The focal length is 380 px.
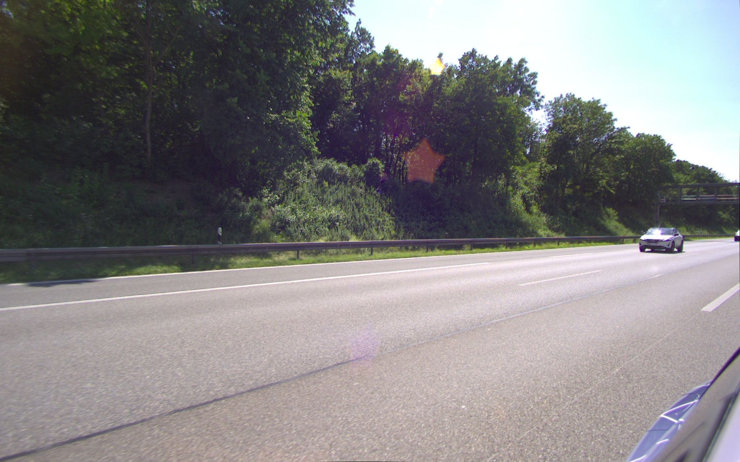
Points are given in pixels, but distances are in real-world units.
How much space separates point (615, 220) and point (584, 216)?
921 centimetres

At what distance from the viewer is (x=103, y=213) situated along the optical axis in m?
15.1

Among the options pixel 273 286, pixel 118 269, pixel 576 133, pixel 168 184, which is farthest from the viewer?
pixel 576 133

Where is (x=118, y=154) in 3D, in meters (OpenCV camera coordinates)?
(-11.22, -3.18, 17.39)

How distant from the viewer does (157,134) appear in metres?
22.6

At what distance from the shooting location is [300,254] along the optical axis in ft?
50.5

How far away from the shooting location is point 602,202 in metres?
54.6

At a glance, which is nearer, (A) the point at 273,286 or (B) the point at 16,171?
(A) the point at 273,286

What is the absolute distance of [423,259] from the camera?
16919 millimetres

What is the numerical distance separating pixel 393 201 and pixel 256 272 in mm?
15650

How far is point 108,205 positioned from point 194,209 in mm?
3364

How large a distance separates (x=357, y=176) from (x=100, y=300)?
20493mm

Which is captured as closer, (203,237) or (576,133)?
(203,237)

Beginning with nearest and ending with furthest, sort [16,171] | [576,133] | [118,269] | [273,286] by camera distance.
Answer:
[273,286]
[118,269]
[16,171]
[576,133]

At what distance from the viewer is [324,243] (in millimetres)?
15979

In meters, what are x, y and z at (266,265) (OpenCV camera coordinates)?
(-3.53, 1.33, 13.75)

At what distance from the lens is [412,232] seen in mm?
25037

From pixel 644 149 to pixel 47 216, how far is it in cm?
7616

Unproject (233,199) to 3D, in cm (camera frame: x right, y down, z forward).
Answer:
(-690, -137, 2006)

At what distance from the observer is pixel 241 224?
1813 cm

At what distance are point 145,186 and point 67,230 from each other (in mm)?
5007

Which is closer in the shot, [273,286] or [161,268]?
[273,286]

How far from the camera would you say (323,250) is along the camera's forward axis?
62.9 feet
